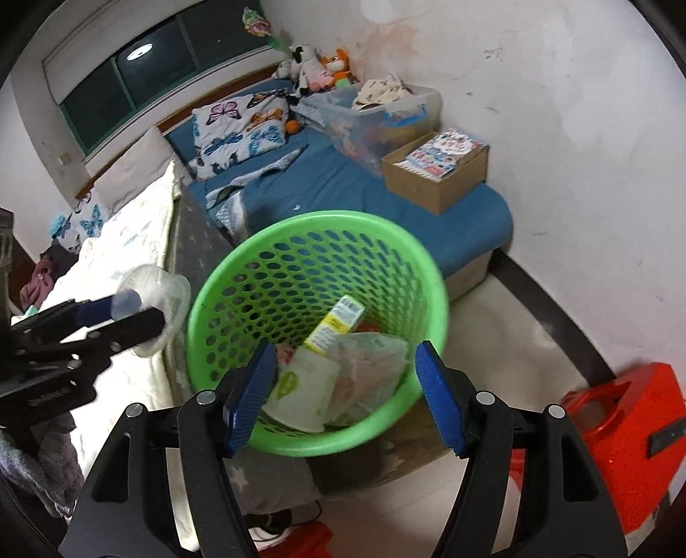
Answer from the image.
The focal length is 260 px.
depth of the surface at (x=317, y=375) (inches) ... 10.2
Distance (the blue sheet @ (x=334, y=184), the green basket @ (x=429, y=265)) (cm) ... 69.5
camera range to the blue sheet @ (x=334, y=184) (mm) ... 853
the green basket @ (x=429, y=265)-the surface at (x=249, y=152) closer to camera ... green basket @ (x=429, y=265)
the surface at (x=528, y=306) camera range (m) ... 0.778
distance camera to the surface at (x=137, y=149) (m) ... 1.081
